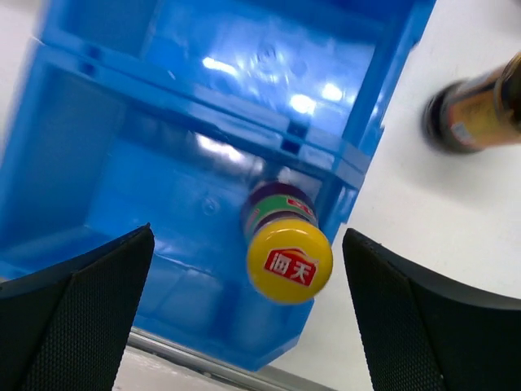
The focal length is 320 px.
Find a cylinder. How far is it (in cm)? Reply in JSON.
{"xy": [290, 254], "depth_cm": 11.9}
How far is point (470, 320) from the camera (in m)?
0.060
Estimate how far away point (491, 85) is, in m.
0.211
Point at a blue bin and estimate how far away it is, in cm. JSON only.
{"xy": [164, 106], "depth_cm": 19.8}
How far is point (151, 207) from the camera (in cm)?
31.3
